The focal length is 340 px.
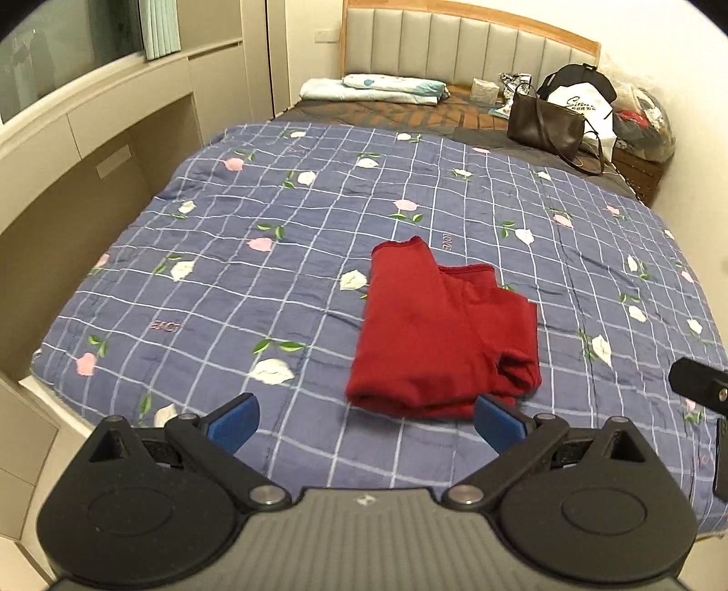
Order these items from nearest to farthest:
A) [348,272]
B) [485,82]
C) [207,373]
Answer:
[207,373] → [348,272] → [485,82]

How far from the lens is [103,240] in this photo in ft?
4.552

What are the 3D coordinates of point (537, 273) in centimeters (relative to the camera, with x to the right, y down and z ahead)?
(32.5, -8.0, 58.2)

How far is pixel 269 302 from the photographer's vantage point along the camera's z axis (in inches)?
20.32

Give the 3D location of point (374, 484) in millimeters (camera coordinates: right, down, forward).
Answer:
(9, 195, 355)

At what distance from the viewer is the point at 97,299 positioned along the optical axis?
1.645ft

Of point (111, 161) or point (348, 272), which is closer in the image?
point (348, 272)

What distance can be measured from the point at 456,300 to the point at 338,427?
25.2 cm

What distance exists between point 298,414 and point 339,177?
0.570 meters

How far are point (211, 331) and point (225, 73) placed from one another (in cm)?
159.1

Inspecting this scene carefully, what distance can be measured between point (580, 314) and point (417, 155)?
0.585 m

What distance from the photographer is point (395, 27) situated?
4.399 ft

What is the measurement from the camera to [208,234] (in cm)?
62.8

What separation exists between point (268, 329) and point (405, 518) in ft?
1.494

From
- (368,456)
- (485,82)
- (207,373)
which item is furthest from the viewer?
(485,82)

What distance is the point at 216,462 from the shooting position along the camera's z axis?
7.0 cm

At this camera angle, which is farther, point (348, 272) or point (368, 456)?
point (348, 272)

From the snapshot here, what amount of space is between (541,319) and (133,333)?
68.0 centimetres

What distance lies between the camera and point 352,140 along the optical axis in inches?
34.41

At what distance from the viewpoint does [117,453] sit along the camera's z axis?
73 mm

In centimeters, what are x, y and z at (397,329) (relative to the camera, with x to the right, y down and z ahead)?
(3.9, 1.7, 42.3)

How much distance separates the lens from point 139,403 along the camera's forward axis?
0.394 metres

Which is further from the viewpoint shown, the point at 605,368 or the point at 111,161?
the point at 111,161
